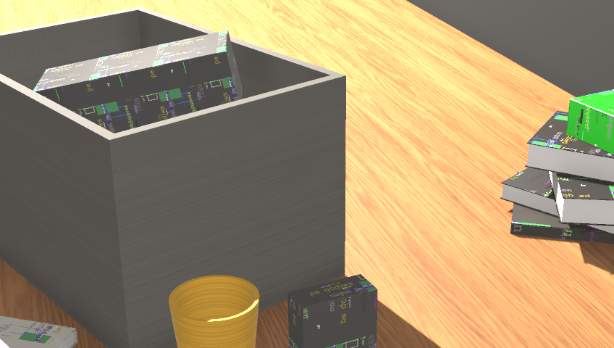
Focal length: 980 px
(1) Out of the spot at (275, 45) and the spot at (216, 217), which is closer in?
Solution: The spot at (216, 217)
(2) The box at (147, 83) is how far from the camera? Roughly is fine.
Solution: 95cm
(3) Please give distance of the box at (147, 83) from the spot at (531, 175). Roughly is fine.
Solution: 49cm
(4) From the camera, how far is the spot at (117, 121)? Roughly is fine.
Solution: 97cm
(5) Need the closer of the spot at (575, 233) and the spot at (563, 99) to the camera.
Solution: The spot at (575, 233)
